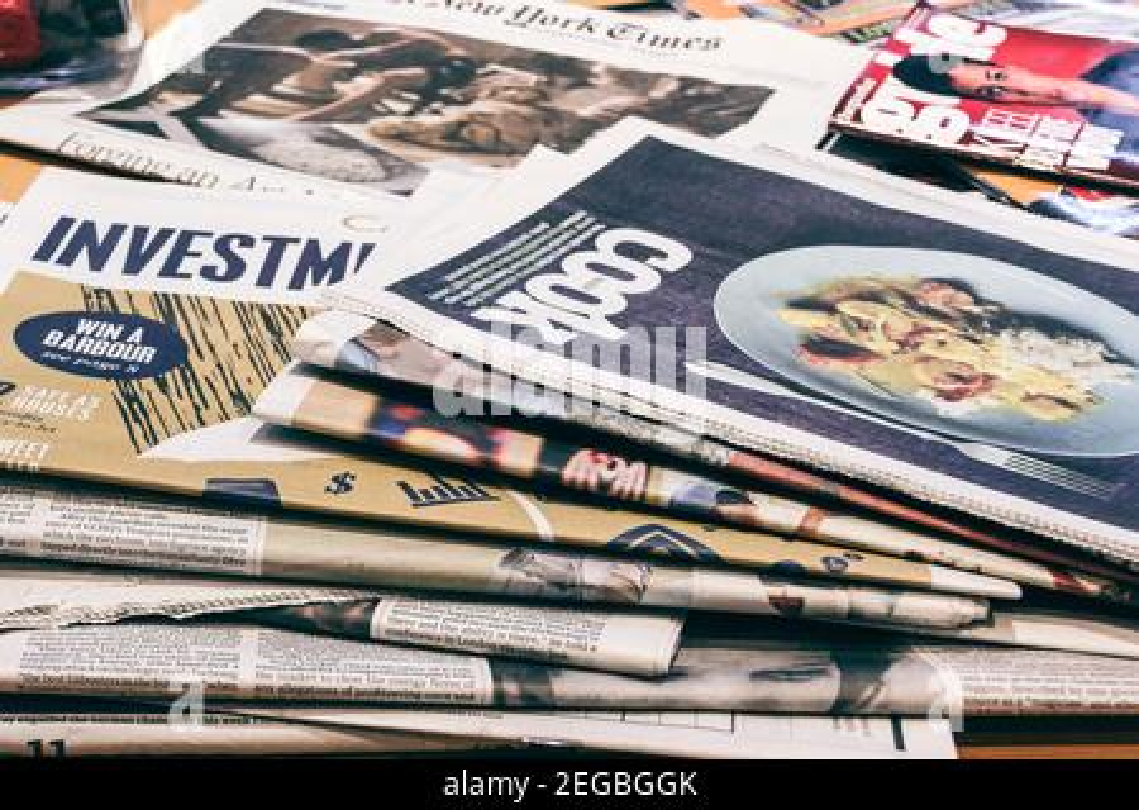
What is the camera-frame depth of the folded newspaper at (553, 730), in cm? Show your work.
Edges: (241, 712), (951, 730)
Physical size across the line of sight ≈ 19.8 cm
Size in the image = √((951 - 241)² + (730 - 712)²) = 710 px
Focal length ≈ 1510 px
Distance from the camera = focal length × physical size / size in the image = 1510 × 19.8 / 710 = 42.1 cm
